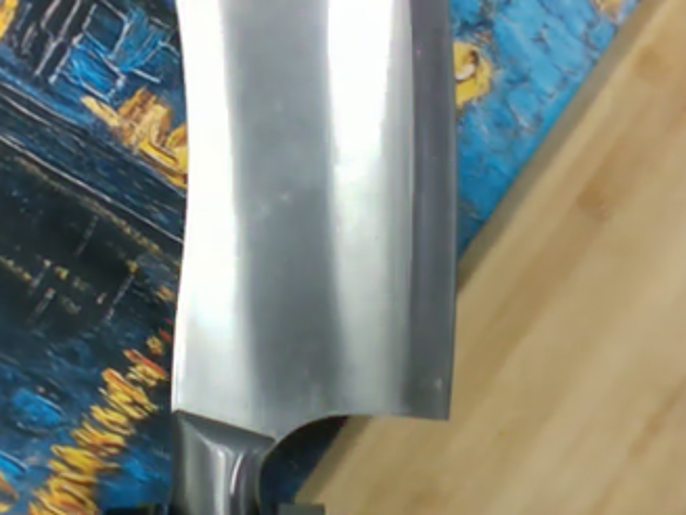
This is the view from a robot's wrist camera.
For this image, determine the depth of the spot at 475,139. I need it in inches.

~14.2 in.

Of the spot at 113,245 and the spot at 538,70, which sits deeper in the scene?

The spot at 538,70.

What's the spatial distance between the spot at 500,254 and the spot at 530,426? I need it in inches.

~3.2 in.

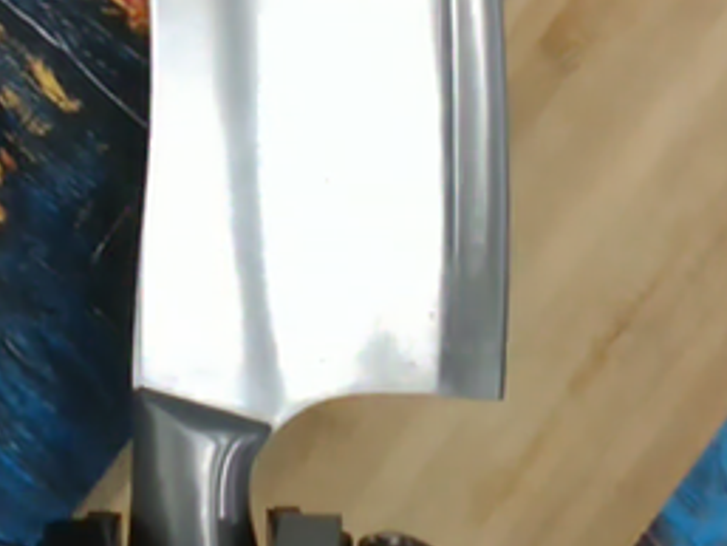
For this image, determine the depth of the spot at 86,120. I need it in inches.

~12.4 in.

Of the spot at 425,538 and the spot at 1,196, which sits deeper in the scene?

The spot at 425,538.

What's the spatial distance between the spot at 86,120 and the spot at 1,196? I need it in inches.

~1.1 in.

